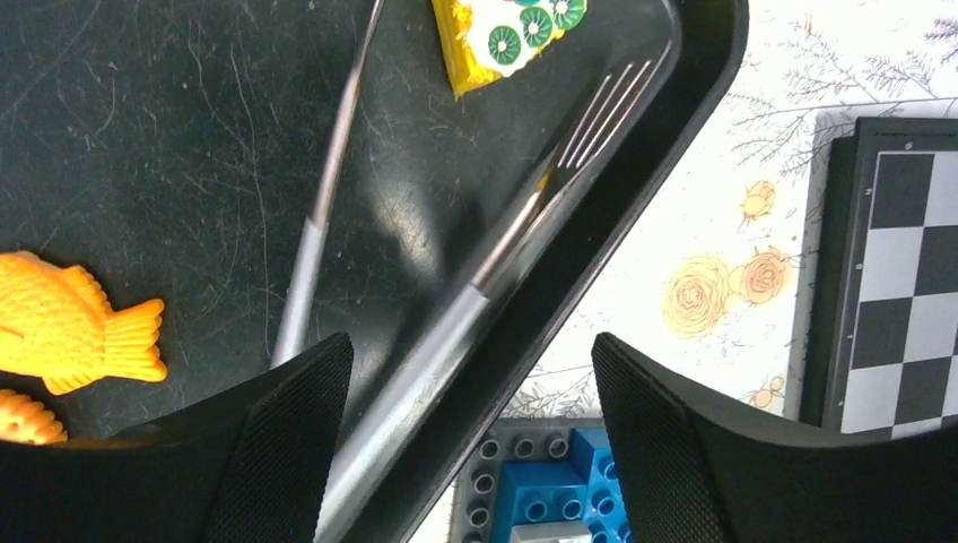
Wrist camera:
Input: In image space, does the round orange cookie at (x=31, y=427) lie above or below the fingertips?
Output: Below.
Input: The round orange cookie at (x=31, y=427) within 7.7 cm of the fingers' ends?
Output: No.
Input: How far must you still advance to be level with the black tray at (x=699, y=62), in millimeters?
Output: 111 mm.
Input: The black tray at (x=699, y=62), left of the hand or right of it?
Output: Right.
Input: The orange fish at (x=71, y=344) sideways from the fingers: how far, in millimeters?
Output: Left 129 mm.
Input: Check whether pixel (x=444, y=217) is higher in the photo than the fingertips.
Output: Yes.
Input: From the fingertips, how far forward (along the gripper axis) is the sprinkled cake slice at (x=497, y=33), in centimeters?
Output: 7.5 cm.
